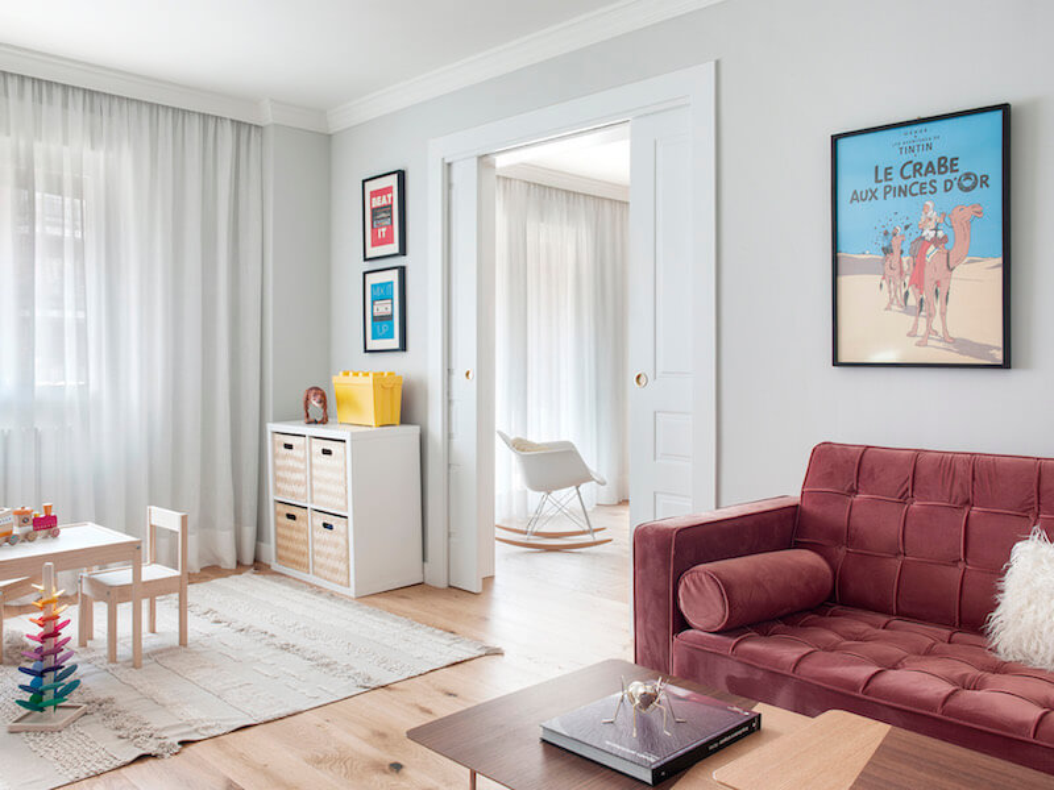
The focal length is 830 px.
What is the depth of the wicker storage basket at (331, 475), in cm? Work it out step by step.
Opposite edges: (330, 439), (330, 509)
True size ~ 35.0 cm
Apparent size = 509 - 439 = 70 px
Depth = focal length * true size / apparent size = 830 * 35.0 / 70 = 415.0 cm
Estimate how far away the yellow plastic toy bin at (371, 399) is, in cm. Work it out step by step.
Opposite edges: (335, 398), (401, 398)
True size ~ 34.5 cm
Apparent size = 401 - 335 = 66 px
Depth = focal length * true size / apparent size = 830 * 34.5 / 66 = 433.9 cm
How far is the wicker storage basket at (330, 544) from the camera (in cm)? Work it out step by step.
Opposite edges: (329, 514), (331, 583)
True size ~ 35.1 cm
Apparent size = sqrt((331 - 329)**2 + (583 - 514)**2) = 69 px
Depth = focal length * true size / apparent size = 830 * 35.1 / 69 = 422.2 cm
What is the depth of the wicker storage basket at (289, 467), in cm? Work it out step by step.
Opposite edges: (290, 434), (290, 501)
True size ~ 35.3 cm
Apparent size = 501 - 434 = 67 px
Depth = focal length * true size / apparent size = 830 * 35.3 / 67 = 437.3 cm
